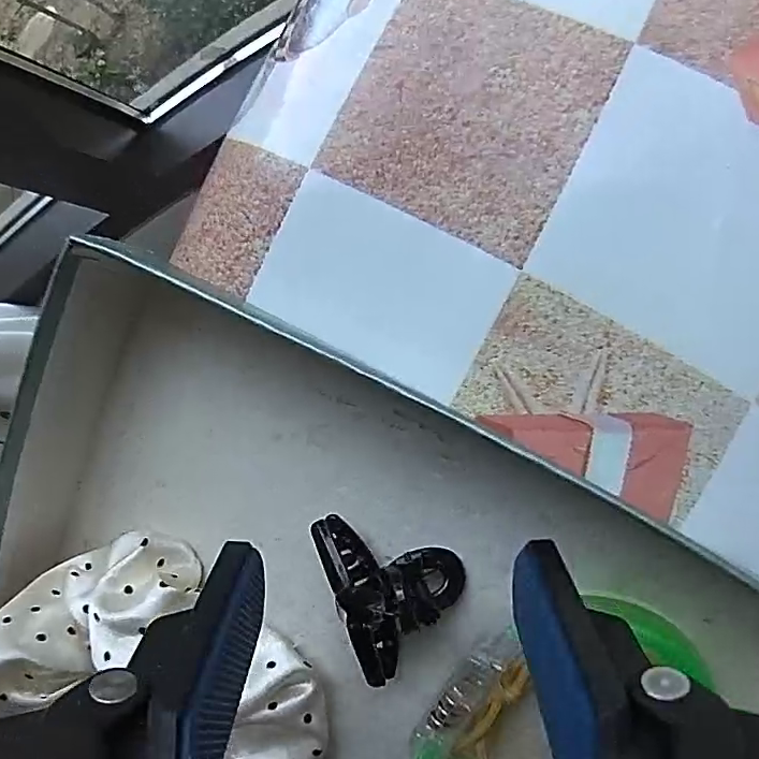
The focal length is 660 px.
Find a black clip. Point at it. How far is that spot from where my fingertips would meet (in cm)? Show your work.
Where the fingertips would meet: pixel (390, 576), depth: about 12.9 cm
Black clip: pixel (381, 603), depth: about 14.6 cm
Forward = object depth - fingertip depth = 14.6 - 12.9 = 1.7 cm
Right of the fingertips: about -0.2 cm
Down from the fingertips: about 1.1 cm
Total distance = sqrt(forward^2 + right^2 + down^2) = sqrt(1.7^2 + (-0.2)^2 + 1.1^2) = 2.0 cm
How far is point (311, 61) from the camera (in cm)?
17.3
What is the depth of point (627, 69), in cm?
14.2
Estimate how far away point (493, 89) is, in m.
0.15
